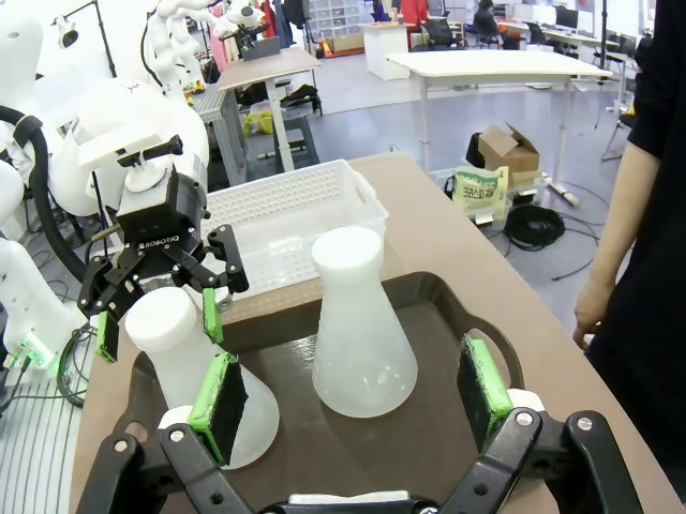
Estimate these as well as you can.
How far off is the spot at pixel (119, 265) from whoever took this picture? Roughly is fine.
0.30m

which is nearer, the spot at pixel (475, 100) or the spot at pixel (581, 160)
the spot at pixel (581, 160)

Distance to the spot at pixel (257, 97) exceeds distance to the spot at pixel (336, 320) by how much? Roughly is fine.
4.03m

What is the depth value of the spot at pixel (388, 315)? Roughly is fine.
0.30m

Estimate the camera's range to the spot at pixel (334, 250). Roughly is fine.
0.27m

